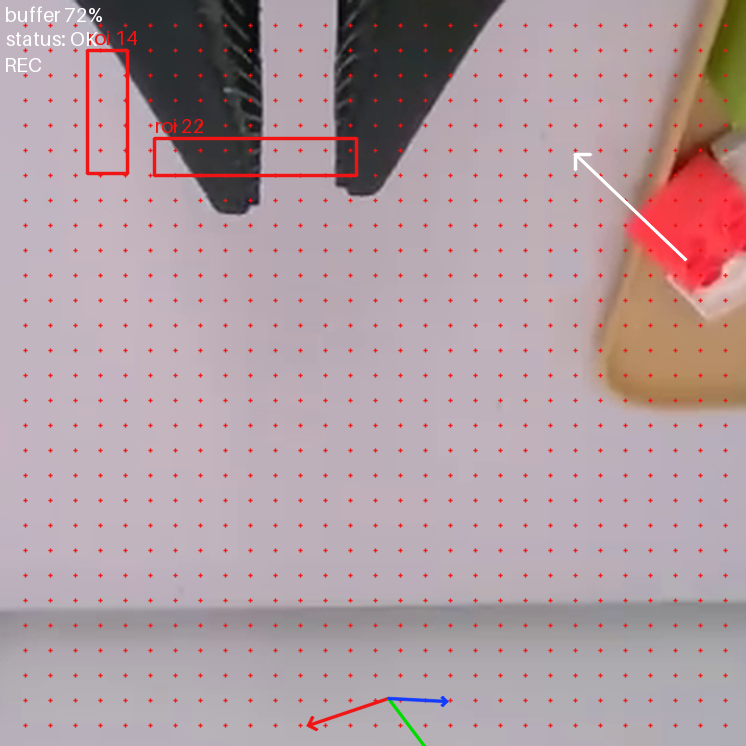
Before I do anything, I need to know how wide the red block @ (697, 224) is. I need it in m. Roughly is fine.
Roughly 0.03 m
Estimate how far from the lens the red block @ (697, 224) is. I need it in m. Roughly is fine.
Roughly 0.29 m
